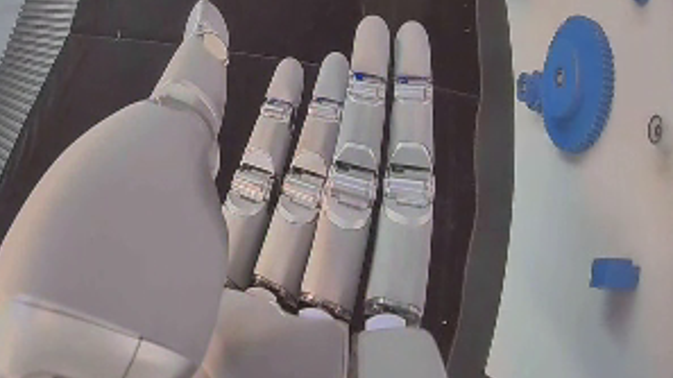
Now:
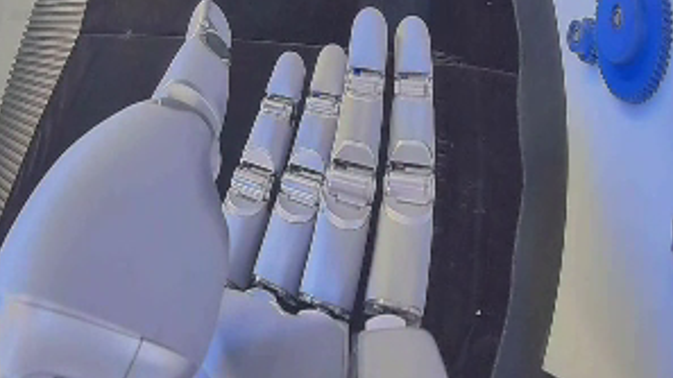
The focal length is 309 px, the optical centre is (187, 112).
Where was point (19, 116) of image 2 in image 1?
[6, 111]
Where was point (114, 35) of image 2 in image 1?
[104, 37]
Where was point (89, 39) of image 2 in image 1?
[79, 39]
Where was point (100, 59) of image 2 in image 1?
[90, 61]
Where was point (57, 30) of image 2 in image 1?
[47, 28]
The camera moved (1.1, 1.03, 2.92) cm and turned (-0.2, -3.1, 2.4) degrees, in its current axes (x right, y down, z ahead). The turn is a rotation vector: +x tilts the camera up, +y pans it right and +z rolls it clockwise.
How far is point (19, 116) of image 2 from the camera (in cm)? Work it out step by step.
In image 1: (6, 111)
Lens distortion: too large to triangulate
Depth by eye ≈ 130.3 cm
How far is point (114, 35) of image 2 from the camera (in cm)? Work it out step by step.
In image 1: (104, 37)
Lens distortion: too large to triangulate
Depth by eye ≈ 104.6 cm
